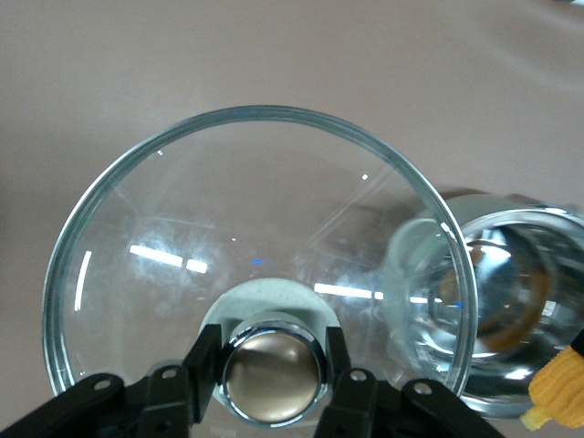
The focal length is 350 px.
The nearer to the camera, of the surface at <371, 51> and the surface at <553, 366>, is the surface at <553, 366>.
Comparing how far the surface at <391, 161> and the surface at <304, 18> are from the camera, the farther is the surface at <304, 18>.
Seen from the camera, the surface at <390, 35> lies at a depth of 45.6 cm.
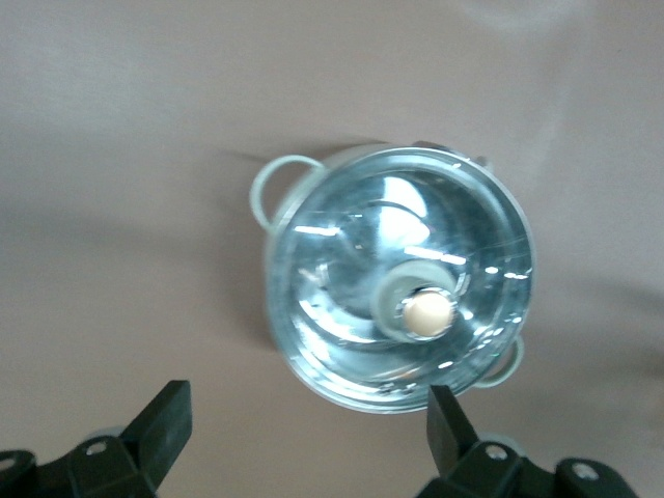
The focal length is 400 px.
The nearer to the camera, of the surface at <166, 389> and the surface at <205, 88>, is the surface at <166, 389>.
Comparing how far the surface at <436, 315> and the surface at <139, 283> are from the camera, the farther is the surface at <139, 283>.
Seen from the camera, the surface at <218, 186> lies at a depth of 44.2 cm.
